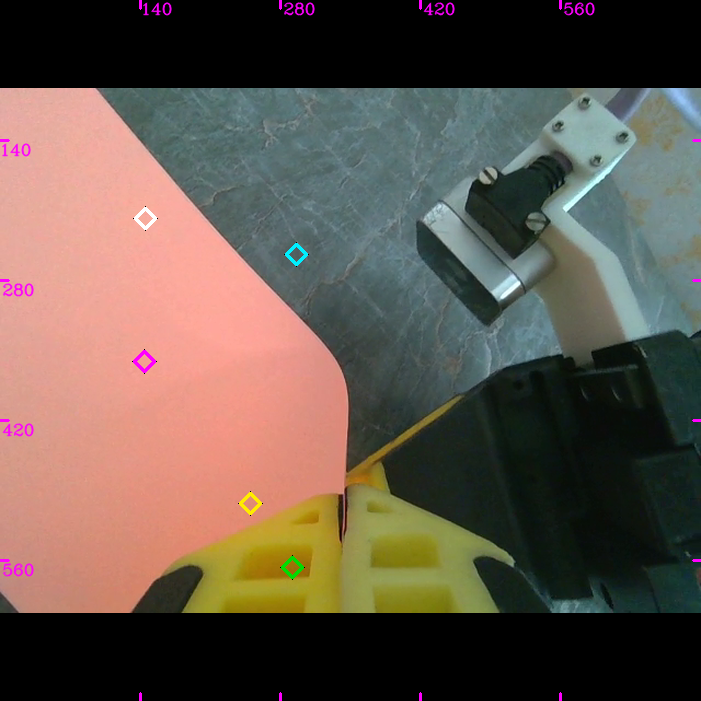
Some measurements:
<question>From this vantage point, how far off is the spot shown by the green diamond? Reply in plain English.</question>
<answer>Around 7.3 cm.</answer>
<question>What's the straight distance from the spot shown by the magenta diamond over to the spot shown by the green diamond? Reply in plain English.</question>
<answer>roughly 9.0 cm</answer>
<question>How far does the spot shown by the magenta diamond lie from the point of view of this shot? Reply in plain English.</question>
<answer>Looks like 13.6 cm.</answer>
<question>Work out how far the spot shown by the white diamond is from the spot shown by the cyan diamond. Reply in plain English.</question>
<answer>Just about 5.8 cm.</answer>
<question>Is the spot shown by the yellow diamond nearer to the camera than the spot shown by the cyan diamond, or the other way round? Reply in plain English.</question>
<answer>The spot shown by the yellow diamond is closer to the camera.</answer>
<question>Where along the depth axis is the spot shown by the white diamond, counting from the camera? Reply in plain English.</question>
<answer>I'd say 14.6 cm.</answer>
